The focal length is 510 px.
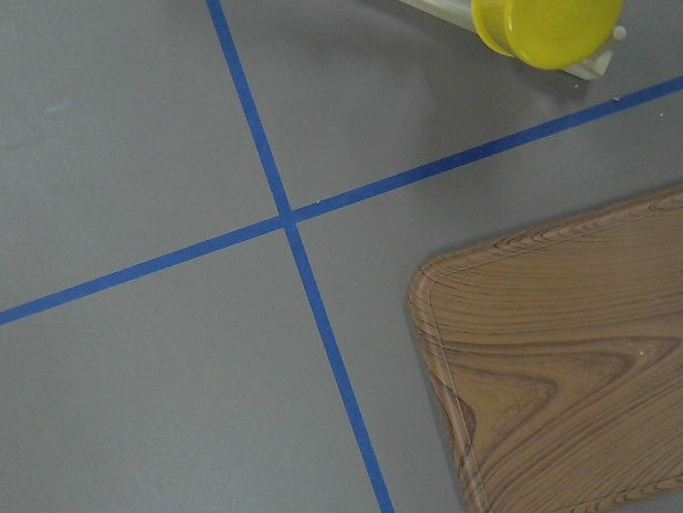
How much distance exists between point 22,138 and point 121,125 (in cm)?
8.1

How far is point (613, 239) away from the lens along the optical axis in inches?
14.85

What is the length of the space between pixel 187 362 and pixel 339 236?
0.157m

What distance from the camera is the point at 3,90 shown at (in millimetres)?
405

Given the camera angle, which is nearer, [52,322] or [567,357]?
[567,357]

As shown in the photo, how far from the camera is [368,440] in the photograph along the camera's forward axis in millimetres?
402

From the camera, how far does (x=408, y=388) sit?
40.0cm

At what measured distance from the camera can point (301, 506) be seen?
0.405m

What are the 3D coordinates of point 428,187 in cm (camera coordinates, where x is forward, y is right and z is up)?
(39.5, 6.7, 5.3)

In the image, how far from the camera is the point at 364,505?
40.3 centimetres

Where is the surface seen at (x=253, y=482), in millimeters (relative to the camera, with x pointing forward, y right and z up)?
(406, -70, -179)

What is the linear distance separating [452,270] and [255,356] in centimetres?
16.6

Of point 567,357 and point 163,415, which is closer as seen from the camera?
point 567,357

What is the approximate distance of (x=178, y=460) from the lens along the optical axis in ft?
1.336

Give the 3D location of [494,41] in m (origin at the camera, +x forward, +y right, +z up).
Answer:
(0.340, 0.101, 0.142)

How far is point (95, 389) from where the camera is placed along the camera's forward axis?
408mm

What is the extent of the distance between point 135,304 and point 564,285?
0.329m

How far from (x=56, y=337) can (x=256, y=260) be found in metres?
0.173

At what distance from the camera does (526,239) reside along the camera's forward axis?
1.247 feet

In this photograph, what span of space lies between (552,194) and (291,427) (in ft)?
0.888
